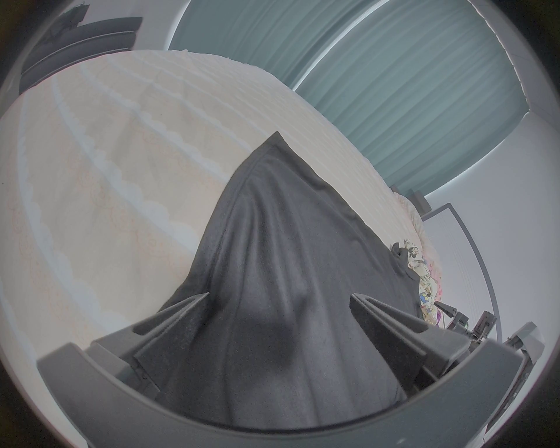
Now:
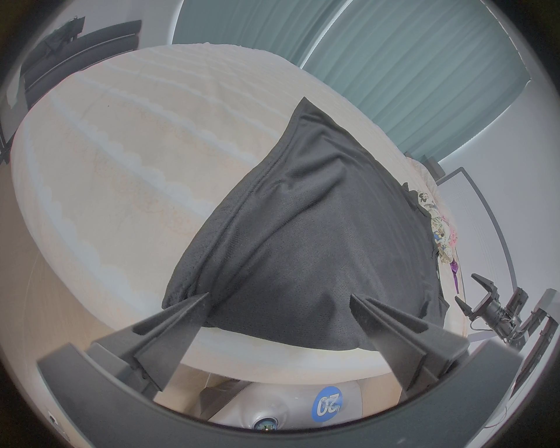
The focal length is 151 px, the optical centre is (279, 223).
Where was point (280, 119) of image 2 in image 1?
[212, 186]
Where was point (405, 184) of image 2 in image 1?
[395, 245]
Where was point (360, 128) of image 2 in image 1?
[349, 169]
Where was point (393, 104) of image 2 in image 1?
[384, 136]
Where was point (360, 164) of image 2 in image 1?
[343, 246]
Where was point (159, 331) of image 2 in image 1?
on the gripper
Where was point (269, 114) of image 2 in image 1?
[191, 179]
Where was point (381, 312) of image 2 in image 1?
on the gripper
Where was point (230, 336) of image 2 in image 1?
out of view
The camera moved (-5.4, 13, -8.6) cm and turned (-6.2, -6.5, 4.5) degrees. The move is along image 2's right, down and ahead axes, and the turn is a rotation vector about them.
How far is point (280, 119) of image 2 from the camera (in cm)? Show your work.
In image 1: (212, 186)
Lens distortion: too large to triangulate
Estimated depth ≈ 22.5 cm
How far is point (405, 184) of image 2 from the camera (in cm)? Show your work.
In image 1: (395, 245)
Lens distortion: too large to triangulate
Estimated depth ≈ 42.0 cm
